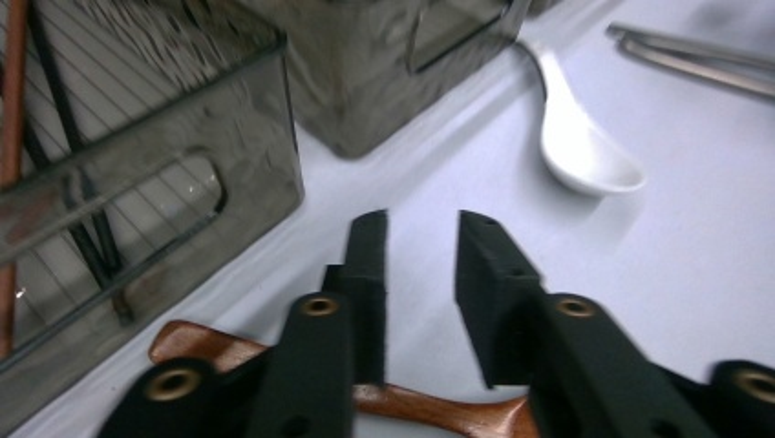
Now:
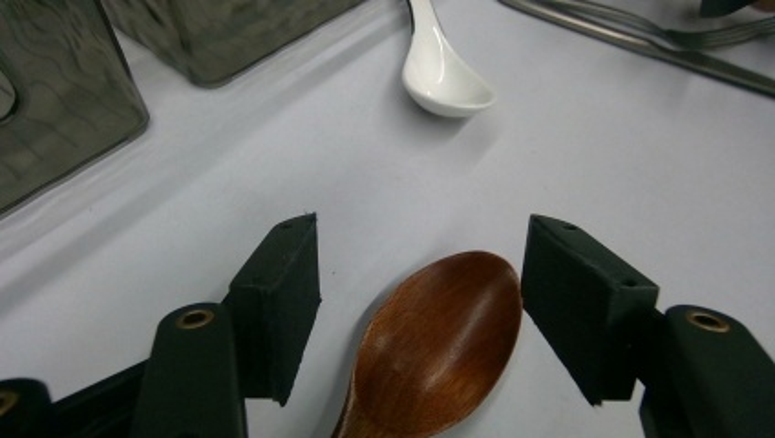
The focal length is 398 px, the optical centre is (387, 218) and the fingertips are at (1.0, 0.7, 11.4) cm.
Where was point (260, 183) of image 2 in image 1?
[409, 262]
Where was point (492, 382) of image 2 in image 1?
out of view
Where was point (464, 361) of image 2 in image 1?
out of view
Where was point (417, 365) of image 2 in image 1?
out of view
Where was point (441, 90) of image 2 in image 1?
[585, 168]
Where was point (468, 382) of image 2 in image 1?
out of view
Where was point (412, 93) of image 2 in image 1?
[553, 169]
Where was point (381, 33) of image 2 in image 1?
[508, 95]
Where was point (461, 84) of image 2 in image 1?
[606, 163]
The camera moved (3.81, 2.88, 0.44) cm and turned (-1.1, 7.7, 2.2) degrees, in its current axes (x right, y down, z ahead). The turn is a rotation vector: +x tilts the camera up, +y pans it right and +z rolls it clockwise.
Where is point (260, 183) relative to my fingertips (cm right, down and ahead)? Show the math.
Match in image 1: (409, 262)
Lens distortion: small
With the camera's turn undone = (409, 262) rotated by (1.1, -7.7, -2.2) degrees = (357, 254)
Shift in x = 357 - 260 = 97 px
Pixels from centre = 357 - 387 = -30 px
Depth = (focal length * move right - pixels from centre * move ahead) / shift = (398 * 3.81 - (-30) * 0.44) / 97 = (1516.38 - (-13.2)) / 97 = 1529.58 / 97 = 15.8 cm
Right of the camera = (x - centre x) * depth / focal length = (260 - 387) * 15.8 / 398 = -5.0 cm
Down from the camera = (y - centre y) * depth / focal length = (183 - 218) * 15.8 / 398 = -1.4 cm
Offset = (right, down, depth) - fingertips = (-5.0, -1.4, 15.8) - (1.0, 0.7, 11.4) = (-6.0, -2.1, 4.4) cm
Is that point where the fingertips would close? no
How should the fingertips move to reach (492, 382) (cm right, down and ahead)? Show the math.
Match in image 1: out of view, so can't triangulate
Depth ~ 12.2 cm
Right of the camera = (x - centre x) * depth / focal length = (492 - 387) * 12.2 / 398 = 3.2 cm
Down from the camera = (y - centre y) * depth / focal length = (382 - 218) * 12.2 / 398 = 5.0 cm
Offset = (right, down, depth) - fingertips = (3.2, 5.0, 12.2) - (1.0, 0.7, 11.4) = (2.2, 4.3, 0.8) cm
Is that point where the fingertips would close? no
